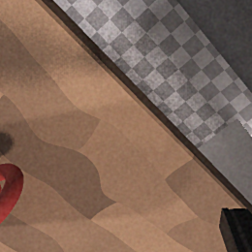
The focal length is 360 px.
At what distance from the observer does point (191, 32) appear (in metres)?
1.155

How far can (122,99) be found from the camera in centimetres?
22.4

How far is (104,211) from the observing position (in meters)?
0.265

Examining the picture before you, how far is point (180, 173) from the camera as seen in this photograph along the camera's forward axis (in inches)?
9.98

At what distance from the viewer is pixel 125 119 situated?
0.231 metres

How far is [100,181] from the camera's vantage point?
252 mm

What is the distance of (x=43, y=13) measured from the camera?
19.7 centimetres

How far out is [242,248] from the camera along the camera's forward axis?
0.324 ft

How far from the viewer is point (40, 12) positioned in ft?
0.646
